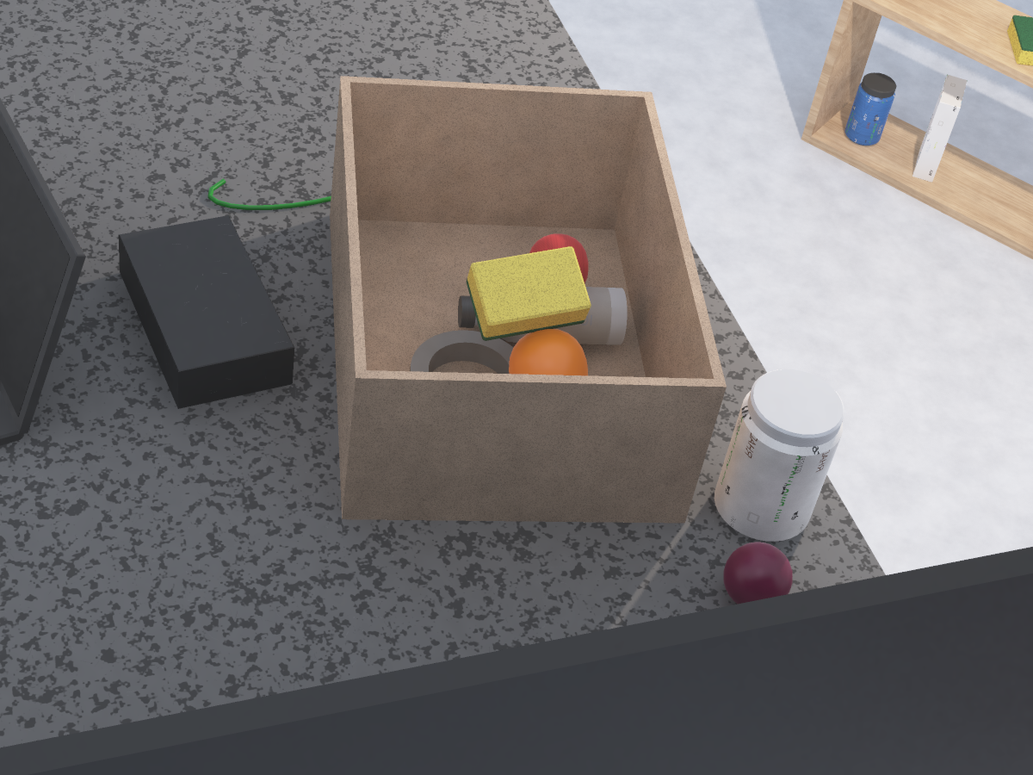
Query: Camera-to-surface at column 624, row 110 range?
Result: 172 cm
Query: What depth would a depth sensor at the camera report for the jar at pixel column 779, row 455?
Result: 148 cm
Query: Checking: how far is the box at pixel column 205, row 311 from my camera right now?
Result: 160 cm
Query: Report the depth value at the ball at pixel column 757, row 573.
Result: 147 cm
